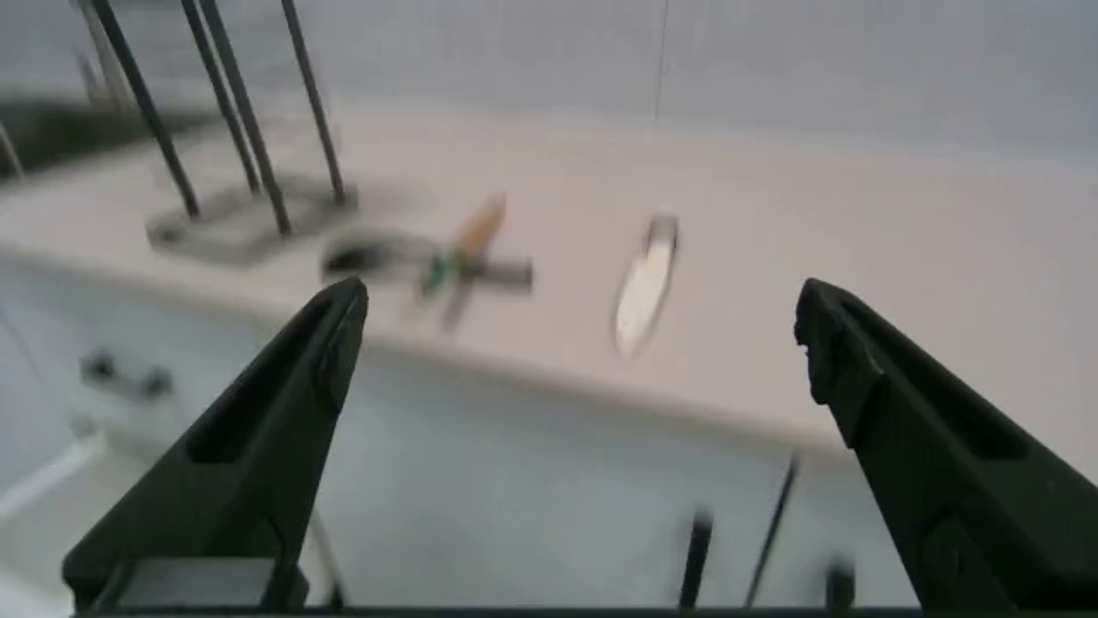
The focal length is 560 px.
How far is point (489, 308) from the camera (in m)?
0.402
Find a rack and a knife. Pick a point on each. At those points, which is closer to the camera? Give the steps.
Rack: at (265, 172), depth ~ 46.4 cm
Knife: at (644, 301), depth ~ 39.5 cm
Compare the depths: 39.5 < 46.4
Closer to the camera: knife
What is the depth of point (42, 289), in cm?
53.6
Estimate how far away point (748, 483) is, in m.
0.349
